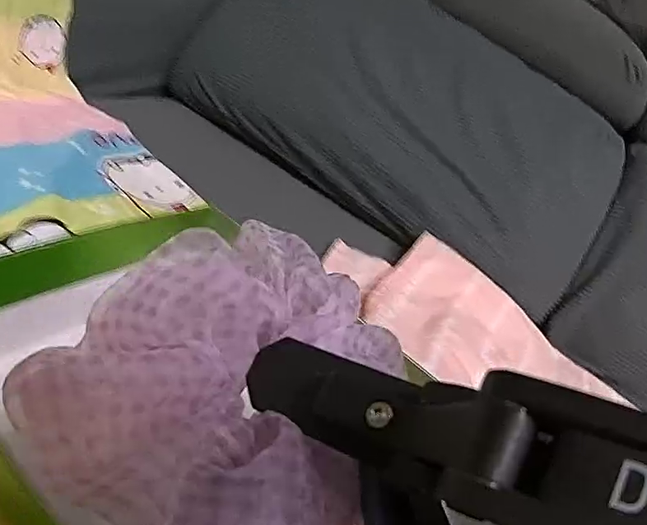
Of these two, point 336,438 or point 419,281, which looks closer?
point 336,438

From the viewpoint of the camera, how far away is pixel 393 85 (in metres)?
0.669

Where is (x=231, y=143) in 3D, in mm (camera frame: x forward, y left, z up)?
(712, 131, 174)

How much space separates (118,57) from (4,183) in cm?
40.7

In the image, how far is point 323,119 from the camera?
0.670 m

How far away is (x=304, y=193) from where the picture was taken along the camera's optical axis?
2.189 feet

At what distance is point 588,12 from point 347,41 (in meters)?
0.442

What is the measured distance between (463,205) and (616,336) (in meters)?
0.291

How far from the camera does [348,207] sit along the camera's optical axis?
68.1 cm

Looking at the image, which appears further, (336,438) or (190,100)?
(190,100)

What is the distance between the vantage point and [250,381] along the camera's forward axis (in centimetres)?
10.0

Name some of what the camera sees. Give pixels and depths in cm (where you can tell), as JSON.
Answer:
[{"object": "crumpled purple dotted mesh cloth", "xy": [193, 411]}, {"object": "pink cloth", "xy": [473, 312], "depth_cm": 56.4}, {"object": "grey sofa", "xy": [391, 73], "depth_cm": 67.4}]

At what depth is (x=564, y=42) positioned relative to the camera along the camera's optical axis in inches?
28.10

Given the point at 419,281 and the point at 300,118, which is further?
the point at 300,118

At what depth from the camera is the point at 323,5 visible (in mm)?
710

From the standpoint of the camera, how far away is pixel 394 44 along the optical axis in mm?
687

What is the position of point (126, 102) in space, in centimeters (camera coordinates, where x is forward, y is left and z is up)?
(68.6, 28.8, 24.4)

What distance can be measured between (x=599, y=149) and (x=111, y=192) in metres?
0.644
